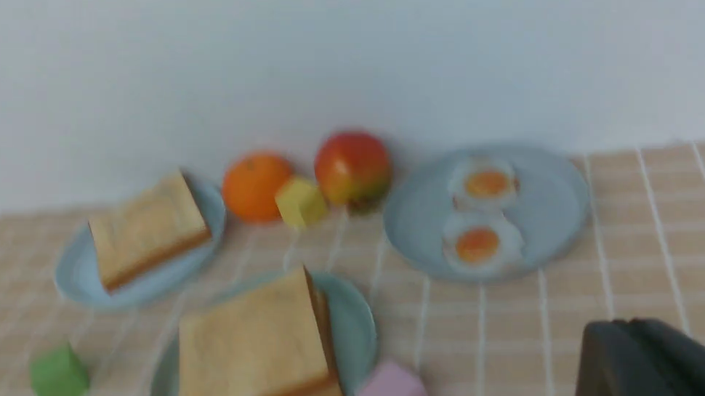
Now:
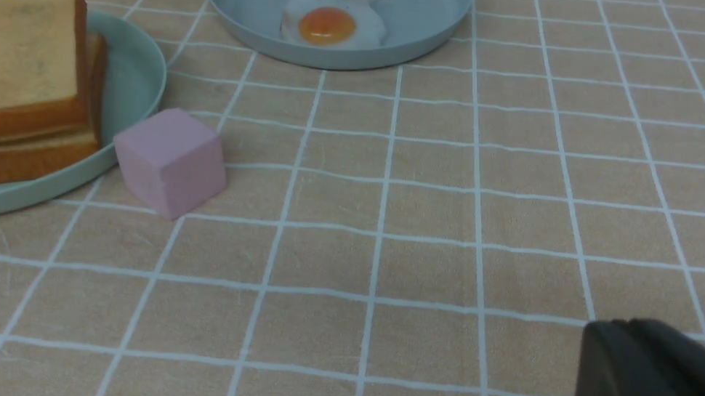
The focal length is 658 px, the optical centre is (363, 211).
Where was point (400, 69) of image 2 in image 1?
[541, 271]
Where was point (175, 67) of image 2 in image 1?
[375, 306]
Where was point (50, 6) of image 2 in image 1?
[292, 289]
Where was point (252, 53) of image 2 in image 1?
[425, 277]
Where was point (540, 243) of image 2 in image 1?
out of view
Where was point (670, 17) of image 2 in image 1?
out of view
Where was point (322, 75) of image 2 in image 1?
[481, 290]
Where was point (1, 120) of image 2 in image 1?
[284, 394]
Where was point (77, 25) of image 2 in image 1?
[312, 304]
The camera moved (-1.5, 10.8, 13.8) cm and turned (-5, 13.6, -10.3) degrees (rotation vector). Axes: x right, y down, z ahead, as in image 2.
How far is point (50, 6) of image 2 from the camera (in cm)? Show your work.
Same point in image 1: (292, 289)
Lens distortion: small
Without the rotation = (292, 289) rotated by (5, -13.6, 10.3) degrees = (120, 205)
Shift in y = 205 − 6 = 199 px
Pixels from centre = 205 − 211 = -6 px
Depth = (focal length × move down − pixels from centre × move ahead) / shift = (658 × 10.8 − (-6) × 13.8) / 199 = (7106.4 − (-82.8)) / 199 = 7189.2 / 199 = 36.1 cm
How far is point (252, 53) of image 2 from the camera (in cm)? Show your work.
Same point in image 1: (425, 277)
Lens distortion: small
Without the rotation = (425, 277) rotated by (5, -13.6, 10.3) degrees = (261, 216)
Shift in y = 216 − 53 = 163 px
Pixels from centre = 216 − 211 = 5 px
Depth = (focal length × move down − pixels from centre × move ahead) / shift = (658 × 10.8 − 5 × 13.8) / 163 = (7106.4 − 69) / 163 = 7037.4 / 163 = 43.2 cm
